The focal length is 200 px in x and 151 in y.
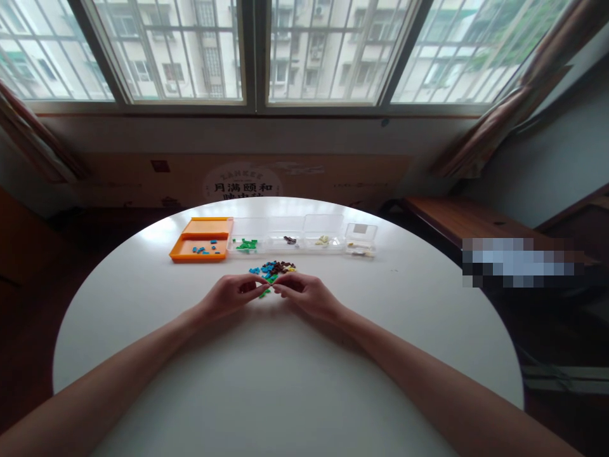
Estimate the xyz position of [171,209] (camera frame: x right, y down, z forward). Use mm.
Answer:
(-1022, -195, 1373)

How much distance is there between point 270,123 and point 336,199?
775 millimetres

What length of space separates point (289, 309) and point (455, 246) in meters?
0.96

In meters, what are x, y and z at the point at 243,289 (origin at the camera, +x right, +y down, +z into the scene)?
(-0.111, 0.146, 0.346)

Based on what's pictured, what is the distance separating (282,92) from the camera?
1.28 metres

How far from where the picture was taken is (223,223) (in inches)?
20.74

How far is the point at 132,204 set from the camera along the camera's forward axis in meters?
1.23

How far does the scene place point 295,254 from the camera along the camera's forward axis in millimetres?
480

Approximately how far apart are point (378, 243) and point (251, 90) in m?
1.12

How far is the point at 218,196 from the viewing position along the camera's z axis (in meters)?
1.31

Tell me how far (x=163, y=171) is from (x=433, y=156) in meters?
1.68

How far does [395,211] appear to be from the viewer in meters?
1.45

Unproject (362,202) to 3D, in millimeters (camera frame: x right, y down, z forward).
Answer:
(399, -255, 1586)

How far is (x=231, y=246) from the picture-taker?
1.533ft

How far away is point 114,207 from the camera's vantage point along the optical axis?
1.19m

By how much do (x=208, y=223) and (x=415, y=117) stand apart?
4.361 ft

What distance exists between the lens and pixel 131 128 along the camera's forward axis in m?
0.90

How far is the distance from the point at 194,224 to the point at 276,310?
36.7cm
